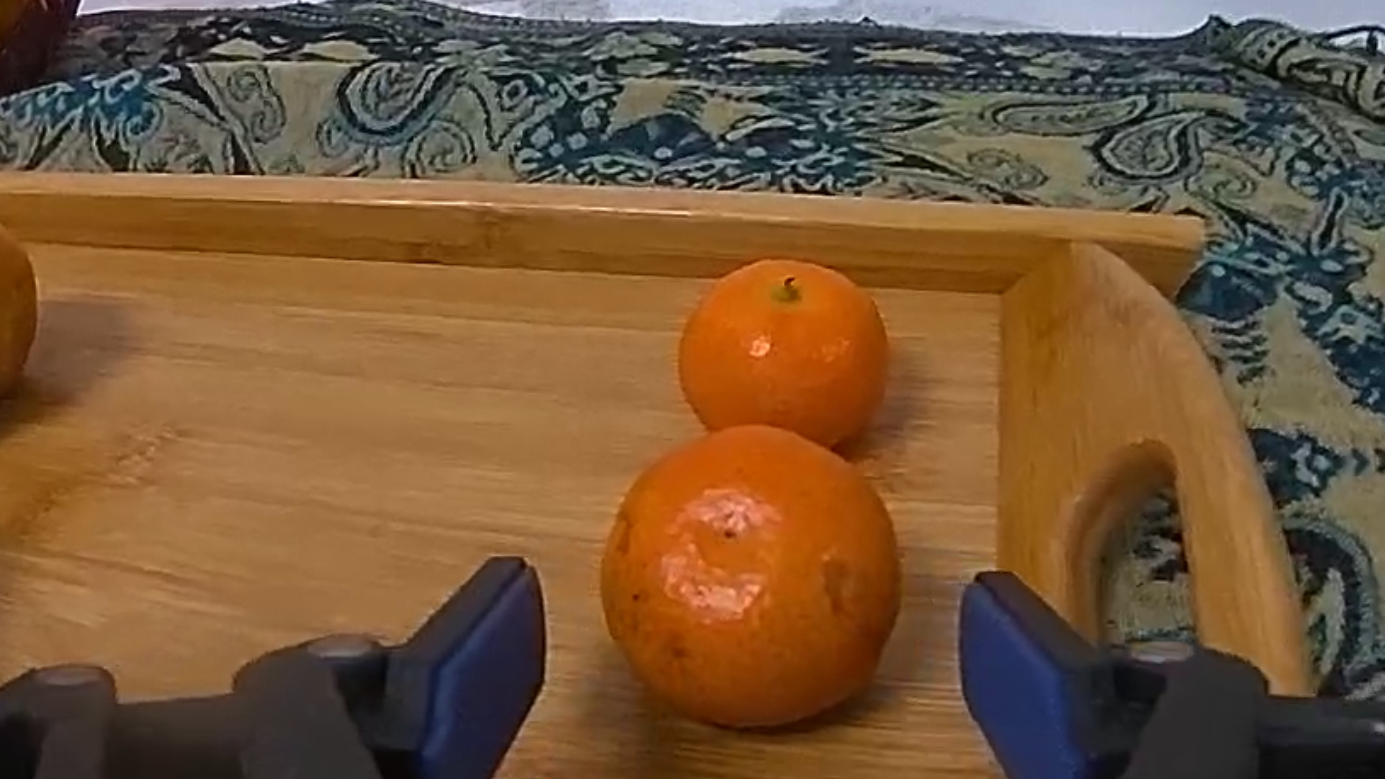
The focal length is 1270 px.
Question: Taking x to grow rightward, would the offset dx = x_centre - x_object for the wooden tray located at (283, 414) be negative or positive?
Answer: positive

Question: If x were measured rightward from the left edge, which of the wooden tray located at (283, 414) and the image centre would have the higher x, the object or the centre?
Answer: the centre

